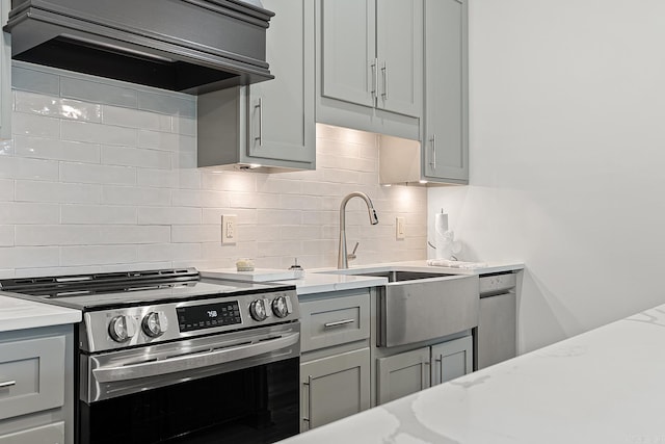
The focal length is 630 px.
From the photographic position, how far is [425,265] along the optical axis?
355 cm

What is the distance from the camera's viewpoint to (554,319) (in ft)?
11.4

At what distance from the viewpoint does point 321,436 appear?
654 millimetres

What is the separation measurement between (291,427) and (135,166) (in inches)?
46.2

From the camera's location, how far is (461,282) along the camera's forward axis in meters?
3.02

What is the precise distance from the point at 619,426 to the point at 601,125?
291 centimetres

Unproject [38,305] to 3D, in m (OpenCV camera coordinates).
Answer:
(-0.82, 0.23, 1.75)

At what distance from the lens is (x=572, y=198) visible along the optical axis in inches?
134

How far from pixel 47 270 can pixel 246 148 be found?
87 cm

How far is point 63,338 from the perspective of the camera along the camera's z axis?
1.61 meters

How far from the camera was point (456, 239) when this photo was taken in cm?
386

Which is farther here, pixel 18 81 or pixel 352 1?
pixel 352 1

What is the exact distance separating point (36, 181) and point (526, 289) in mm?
2585

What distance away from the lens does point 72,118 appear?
2.31m

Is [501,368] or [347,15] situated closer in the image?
[501,368]

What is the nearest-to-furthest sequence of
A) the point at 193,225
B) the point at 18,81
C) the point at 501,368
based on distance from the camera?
the point at 501,368, the point at 18,81, the point at 193,225

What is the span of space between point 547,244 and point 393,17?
1.49 m

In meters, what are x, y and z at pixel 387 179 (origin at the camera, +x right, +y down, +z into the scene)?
(0.31, -0.24, 3.60)

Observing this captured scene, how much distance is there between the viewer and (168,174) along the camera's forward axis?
103 inches

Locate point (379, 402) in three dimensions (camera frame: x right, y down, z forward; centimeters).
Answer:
(20, 76, 266)

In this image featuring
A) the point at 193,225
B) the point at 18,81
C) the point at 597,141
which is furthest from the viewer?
the point at 597,141

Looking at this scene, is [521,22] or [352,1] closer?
[352,1]

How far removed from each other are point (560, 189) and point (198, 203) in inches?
77.1
